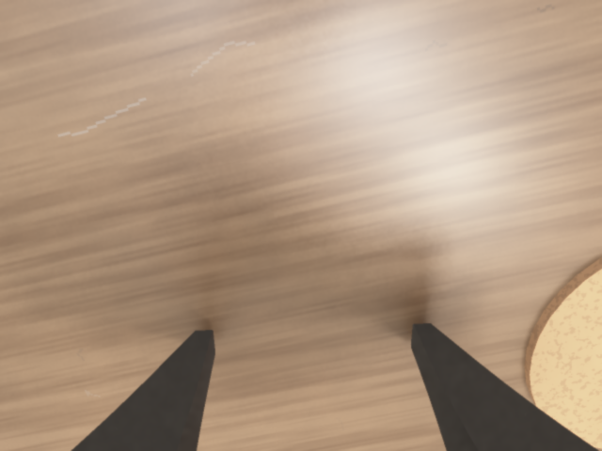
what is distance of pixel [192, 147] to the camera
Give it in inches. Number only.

5.1

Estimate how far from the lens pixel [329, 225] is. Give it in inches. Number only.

5.5

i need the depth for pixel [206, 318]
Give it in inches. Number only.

6.0

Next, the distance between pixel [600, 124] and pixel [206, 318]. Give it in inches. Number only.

5.1

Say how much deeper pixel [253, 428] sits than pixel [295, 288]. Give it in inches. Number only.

1.0

